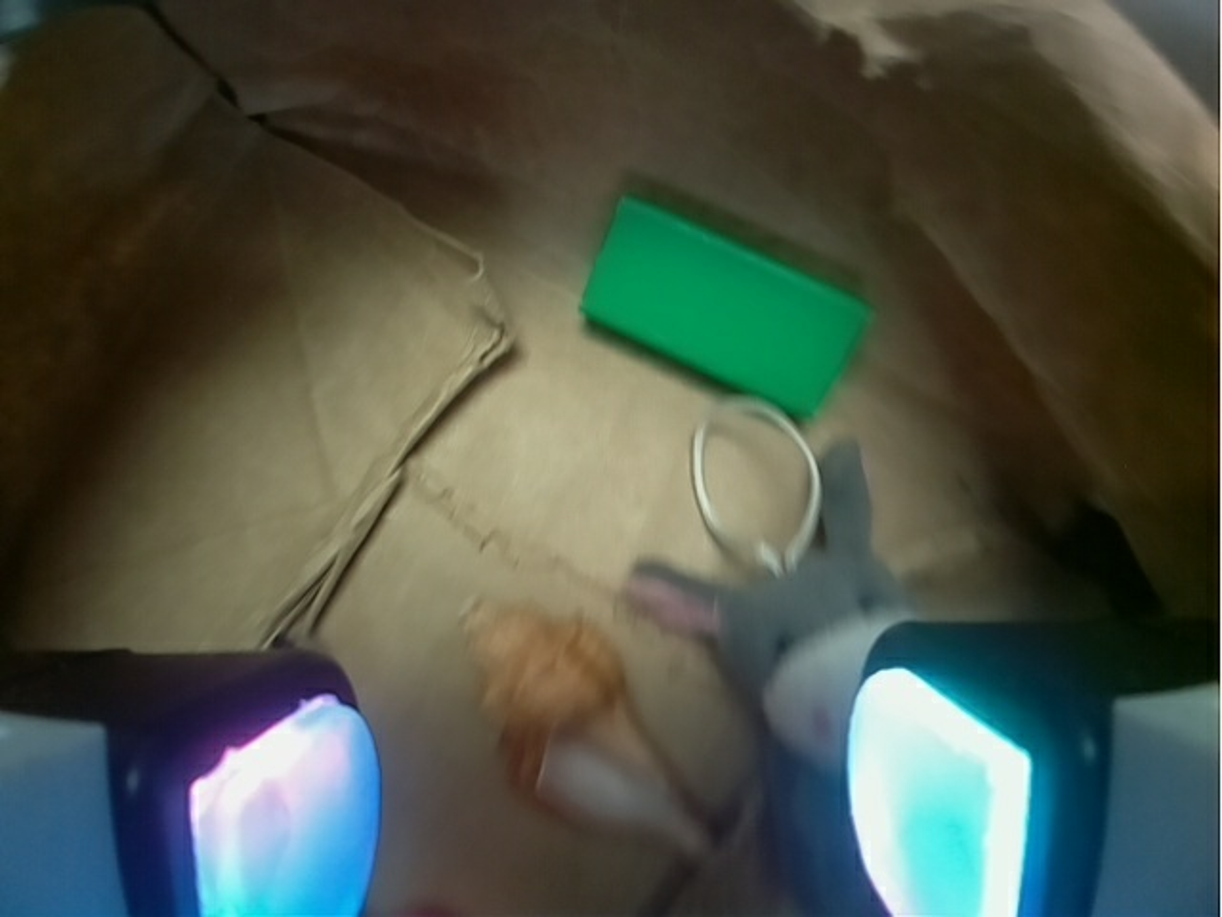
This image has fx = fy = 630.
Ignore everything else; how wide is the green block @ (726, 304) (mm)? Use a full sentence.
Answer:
The breadth of the green block @ (726, 304) is about 28 mm.
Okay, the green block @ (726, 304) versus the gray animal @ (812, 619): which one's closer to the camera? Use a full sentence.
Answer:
Weighing the green block @ (726, 304) against the gray animal @ (812, 619) for camera distance, the nearer is the gray animal.
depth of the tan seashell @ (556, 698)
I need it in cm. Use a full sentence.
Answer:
The camera sees the tan seashell @ (556, 698) at a depth of 11.9 cm.
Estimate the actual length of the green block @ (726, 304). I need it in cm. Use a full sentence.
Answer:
At full length, the green block @ (726, 304) measures close to 6.0 cm.
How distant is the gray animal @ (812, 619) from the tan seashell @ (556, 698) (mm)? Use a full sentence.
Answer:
The distance from the tan seashell @ (556, 698) to the gray animal @ (812, 619) is 50 mm.
